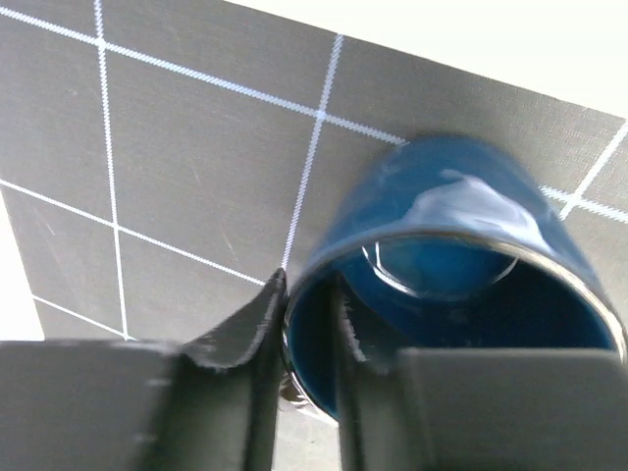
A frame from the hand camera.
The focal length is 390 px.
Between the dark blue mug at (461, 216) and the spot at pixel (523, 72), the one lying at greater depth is the spot at pixel (523, 72).
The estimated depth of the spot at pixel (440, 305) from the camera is 0.187 m.
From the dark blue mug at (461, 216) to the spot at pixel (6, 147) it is 0.268 m.
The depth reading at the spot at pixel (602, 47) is 0.129 m.
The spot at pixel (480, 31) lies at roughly 0.136 m from the camera.
